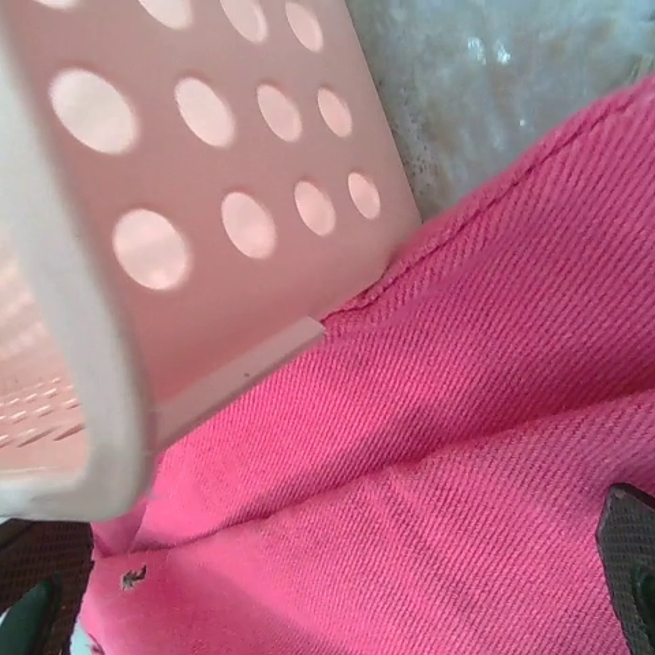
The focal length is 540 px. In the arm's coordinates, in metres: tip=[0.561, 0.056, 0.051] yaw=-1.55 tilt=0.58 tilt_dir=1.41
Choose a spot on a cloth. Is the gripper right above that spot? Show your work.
Cloth: pixel (515, 343)
Spot straight below the gripper: (433, 421)
Gap right in the image ~ 0.016 m
Gap up in the image ~ 0.023 m
Image right, in the arm's axes = (cos(yaw), sin(yaw)) = (cos(-1.55), sin(-1.55)) = (0.021, -1.000)
Image up, in the arm's axes = (-sin(yaw), cos(yaw)) = (1.000, 0.021)
Move = gap right * image right + gap up * image up = 0.016 * (0.021, -1.000) + 0.023 * (1.000, 0.021) = (0.023, -0.016) m
Target = tip + move = (0.561, 0.056) + (0.023, -0.016) = (0.584, 0.040) m
Distance to move = sqrt(0.023**2 + (-0.016)**2) = 0.028 m
Lined up (within 0.02 m)? 0.028 >= 0.02, so no
